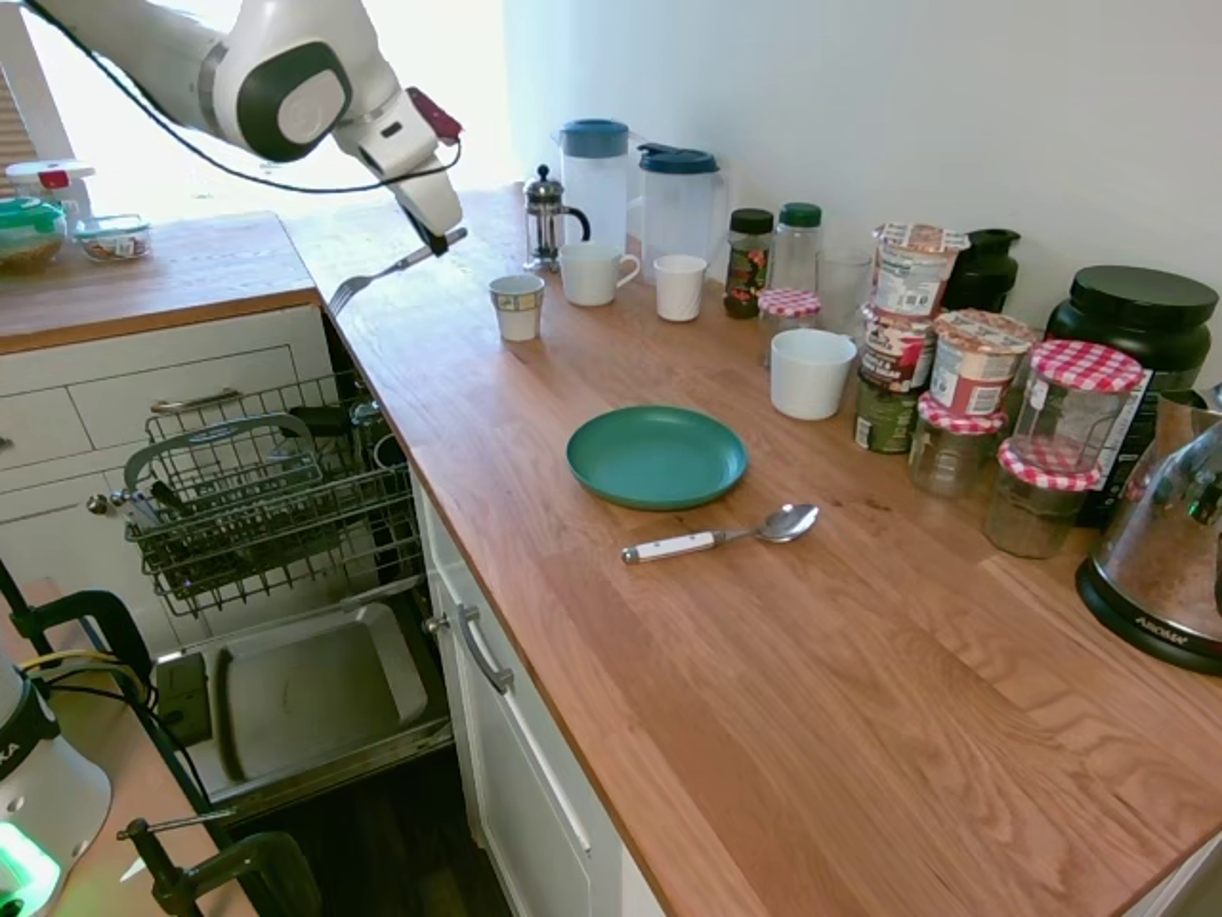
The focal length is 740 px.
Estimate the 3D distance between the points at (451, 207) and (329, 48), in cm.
17.6
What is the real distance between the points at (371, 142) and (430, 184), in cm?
6.4
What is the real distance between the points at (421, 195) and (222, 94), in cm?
18.7
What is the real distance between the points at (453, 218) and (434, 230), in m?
0.023
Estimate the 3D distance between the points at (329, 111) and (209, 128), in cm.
10.3
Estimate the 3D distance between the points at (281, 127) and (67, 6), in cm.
16.1
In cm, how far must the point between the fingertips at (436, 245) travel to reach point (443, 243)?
1.6
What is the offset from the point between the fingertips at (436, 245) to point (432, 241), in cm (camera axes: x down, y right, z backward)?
0.3, 0.2, 2.7
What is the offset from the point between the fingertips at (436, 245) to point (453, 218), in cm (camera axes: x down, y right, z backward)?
1.1, 5.0, 13.7
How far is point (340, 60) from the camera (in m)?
0.651
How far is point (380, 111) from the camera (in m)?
0.706
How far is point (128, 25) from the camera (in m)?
0.606
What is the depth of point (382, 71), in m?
0.695
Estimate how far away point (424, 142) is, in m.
0.710
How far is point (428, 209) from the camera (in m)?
0.747
